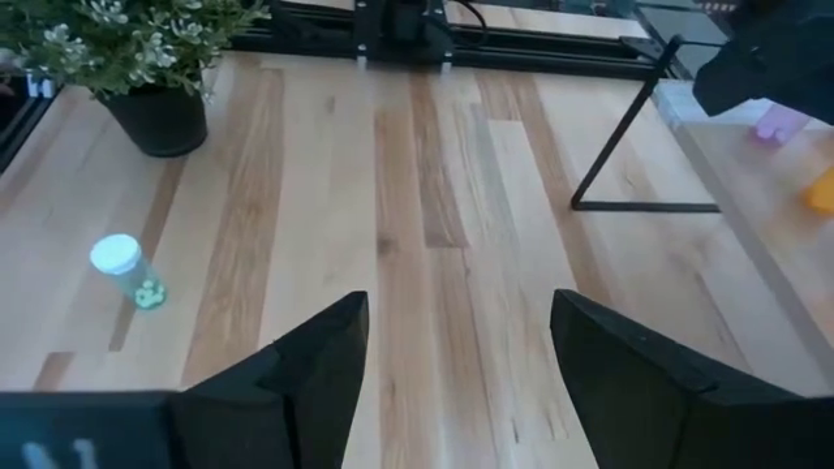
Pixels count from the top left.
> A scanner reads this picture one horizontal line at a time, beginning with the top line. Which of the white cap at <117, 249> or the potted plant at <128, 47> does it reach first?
the potted plant
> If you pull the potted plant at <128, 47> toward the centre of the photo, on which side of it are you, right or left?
right
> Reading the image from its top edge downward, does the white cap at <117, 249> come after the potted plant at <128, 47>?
yes
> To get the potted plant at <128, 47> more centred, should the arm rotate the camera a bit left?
yes
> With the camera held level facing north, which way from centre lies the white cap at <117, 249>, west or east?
west
